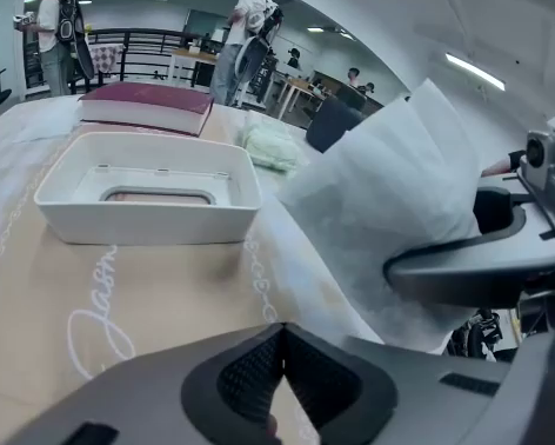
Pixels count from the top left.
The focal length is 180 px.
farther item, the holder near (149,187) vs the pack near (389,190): holder
